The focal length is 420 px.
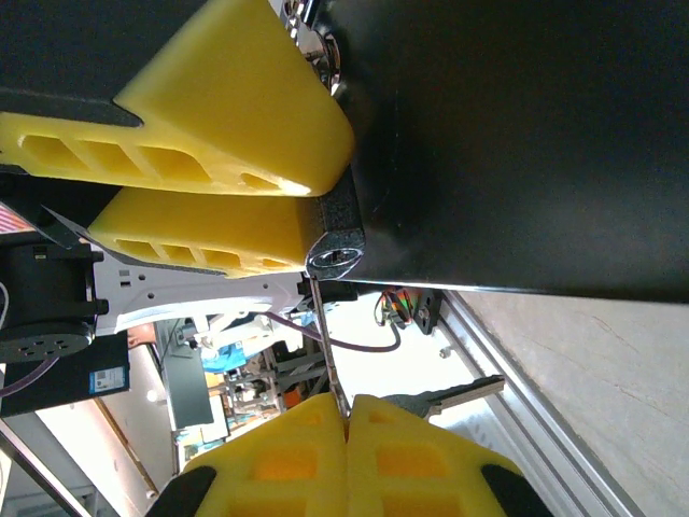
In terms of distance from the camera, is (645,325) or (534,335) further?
(534,335)

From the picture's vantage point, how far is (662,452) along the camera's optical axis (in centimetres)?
23.9

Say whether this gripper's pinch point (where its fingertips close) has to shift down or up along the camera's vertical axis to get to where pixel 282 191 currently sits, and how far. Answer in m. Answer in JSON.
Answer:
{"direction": "up", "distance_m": 0.049}

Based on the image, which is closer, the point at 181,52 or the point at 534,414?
the point at 181,52

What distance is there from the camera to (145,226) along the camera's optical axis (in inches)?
4.38

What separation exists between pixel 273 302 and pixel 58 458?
153.44 inches

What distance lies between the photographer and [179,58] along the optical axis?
0.068 metres

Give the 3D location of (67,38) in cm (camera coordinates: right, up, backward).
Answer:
(-4.4, 3.6, -6.8)

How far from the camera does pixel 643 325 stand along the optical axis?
23.3 centimetres

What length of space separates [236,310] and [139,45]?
1.293 ft

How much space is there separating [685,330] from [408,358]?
385mm

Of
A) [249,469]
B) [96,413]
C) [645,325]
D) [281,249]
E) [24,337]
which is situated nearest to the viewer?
[249,469]

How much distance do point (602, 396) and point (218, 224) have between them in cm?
27.7

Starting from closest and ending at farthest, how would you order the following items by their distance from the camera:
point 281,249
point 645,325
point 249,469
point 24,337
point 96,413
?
point 249,469 → point 281,249 → point 645,325 → point 24,337 → point 96,413

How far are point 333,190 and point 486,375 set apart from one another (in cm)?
36.3

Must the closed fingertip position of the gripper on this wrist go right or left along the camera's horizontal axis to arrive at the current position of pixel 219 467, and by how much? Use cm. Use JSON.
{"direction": "left", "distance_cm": 2.0}

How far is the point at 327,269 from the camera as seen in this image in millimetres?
105

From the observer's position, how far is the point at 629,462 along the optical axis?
262 mm

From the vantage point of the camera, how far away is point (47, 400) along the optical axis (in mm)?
812

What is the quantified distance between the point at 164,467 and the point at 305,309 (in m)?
4.468

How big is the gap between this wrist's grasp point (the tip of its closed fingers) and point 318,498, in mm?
37

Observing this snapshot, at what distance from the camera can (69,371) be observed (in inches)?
33.53

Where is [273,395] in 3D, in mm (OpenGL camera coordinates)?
(-519, -1076, -3347)

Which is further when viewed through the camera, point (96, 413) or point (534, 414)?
point (96, 413)

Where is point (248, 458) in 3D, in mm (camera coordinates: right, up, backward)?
(-15, -32, -67)

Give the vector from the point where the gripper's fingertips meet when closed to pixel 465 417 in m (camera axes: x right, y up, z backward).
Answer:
(0.134, -0.134, -0.359)

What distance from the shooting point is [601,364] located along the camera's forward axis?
26.7 cm
